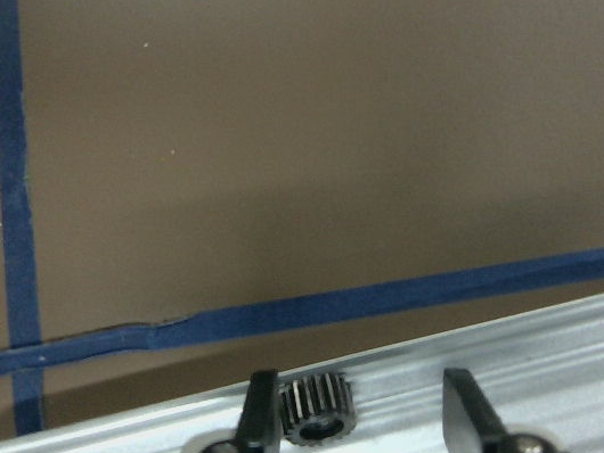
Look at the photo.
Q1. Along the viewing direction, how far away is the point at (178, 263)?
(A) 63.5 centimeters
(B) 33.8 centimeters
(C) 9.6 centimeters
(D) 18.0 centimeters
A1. D

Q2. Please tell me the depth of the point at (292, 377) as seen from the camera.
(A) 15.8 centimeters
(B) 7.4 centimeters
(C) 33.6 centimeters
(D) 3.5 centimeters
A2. A

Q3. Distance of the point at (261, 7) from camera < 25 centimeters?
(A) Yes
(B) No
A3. A

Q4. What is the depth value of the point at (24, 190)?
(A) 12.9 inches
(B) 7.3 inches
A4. B

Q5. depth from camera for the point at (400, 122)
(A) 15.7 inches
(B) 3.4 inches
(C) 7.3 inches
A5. C

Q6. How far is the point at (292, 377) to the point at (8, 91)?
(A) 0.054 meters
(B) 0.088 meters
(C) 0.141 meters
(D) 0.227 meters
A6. C

